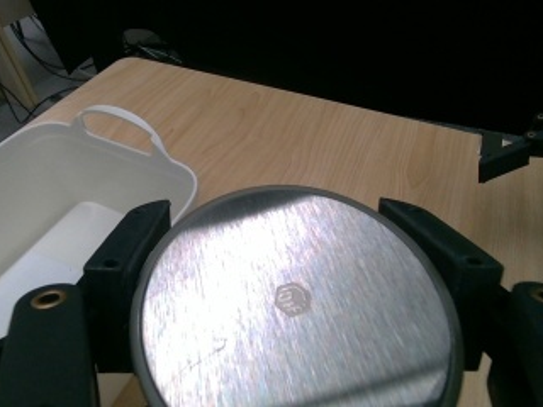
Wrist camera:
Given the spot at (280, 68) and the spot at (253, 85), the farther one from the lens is the spot at (280, 68).
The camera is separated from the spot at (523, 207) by three hundred seventy-six millimetres.
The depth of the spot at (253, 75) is one thousand three hundred thirty-three millimetres.
